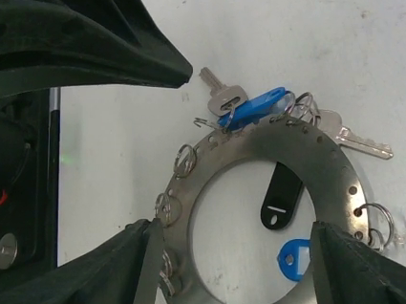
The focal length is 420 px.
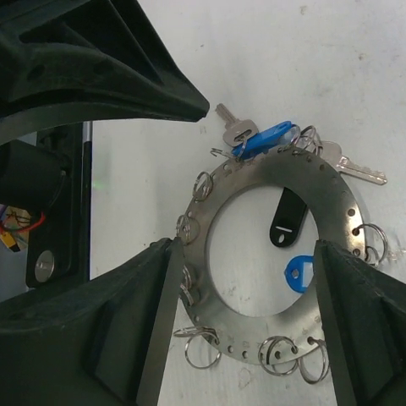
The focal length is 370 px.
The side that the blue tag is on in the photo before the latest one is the right.
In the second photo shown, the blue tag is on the right.
